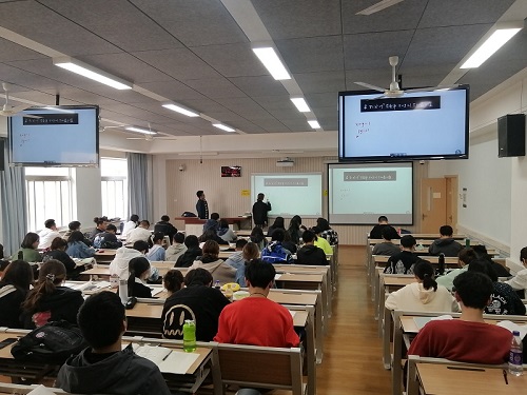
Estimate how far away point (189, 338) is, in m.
2.599
